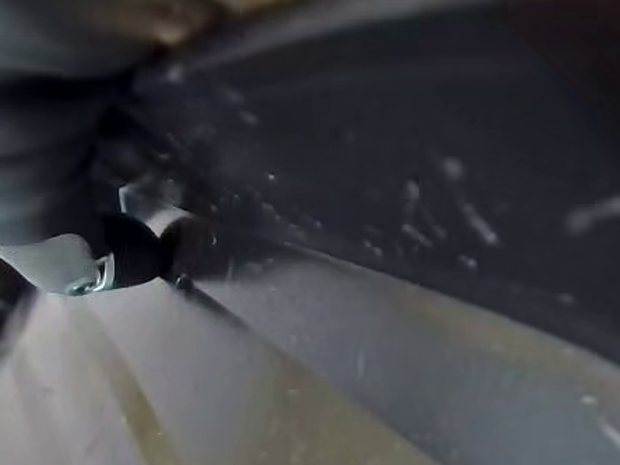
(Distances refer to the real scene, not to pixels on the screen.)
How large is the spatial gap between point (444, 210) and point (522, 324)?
0.019 m

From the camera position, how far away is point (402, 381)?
0.249 ft

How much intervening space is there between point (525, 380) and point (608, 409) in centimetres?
1.2

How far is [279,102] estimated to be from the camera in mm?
66

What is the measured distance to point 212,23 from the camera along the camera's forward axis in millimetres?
53

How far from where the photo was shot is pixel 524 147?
0.167 ft

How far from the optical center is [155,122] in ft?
0.230

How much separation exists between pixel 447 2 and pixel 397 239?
1.47 inches

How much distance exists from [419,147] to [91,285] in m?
0.072

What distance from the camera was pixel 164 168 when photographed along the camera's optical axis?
0.082 meters

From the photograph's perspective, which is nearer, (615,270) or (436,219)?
(615,270)

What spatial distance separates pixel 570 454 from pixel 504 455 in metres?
0.019

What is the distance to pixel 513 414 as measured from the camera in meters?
0.066

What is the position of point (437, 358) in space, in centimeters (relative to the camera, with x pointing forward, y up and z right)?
(6.7, -2.0, 2.0)

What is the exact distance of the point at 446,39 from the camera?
0.046m

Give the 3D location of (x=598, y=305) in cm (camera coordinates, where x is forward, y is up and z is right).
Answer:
(4.9, -0.8, 3.3)

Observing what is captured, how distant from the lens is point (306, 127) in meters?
0.067

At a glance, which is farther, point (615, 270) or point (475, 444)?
point (475, 444)

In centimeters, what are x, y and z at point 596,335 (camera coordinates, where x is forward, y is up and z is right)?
(5.0, -1.2, 3.3)
